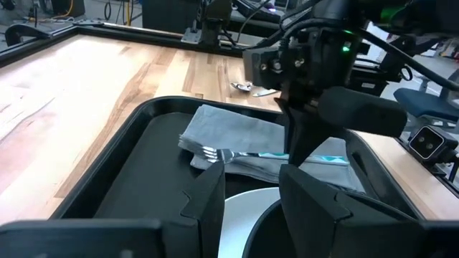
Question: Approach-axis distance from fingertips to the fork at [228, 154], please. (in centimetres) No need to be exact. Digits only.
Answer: 18

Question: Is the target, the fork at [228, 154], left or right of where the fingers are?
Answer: left

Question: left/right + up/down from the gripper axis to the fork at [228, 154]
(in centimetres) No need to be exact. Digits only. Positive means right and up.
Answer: [-1, -8]

